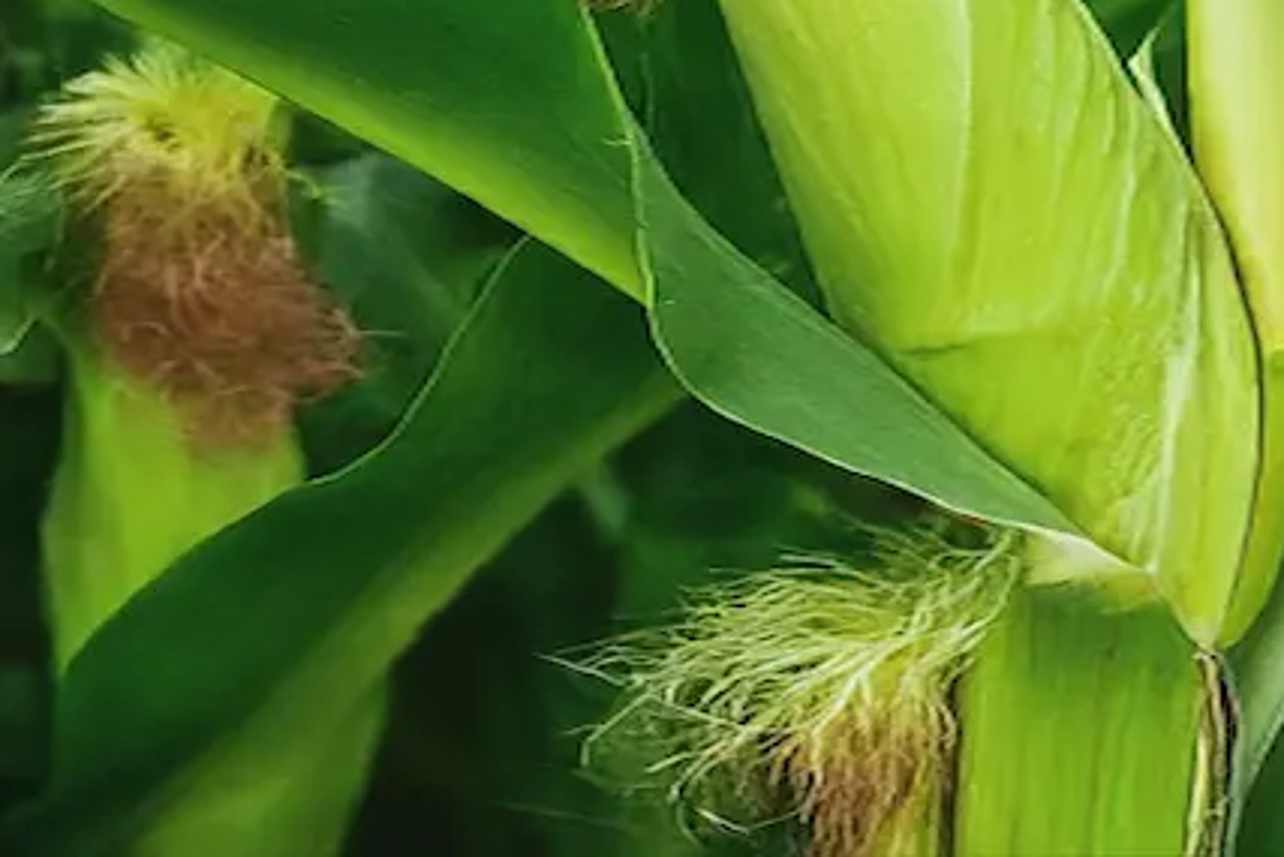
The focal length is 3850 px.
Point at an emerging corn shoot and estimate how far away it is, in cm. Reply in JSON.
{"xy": [178, 326], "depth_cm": 75.2}
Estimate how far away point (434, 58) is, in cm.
66.2
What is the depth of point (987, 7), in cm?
67.2
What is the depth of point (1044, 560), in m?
0.680
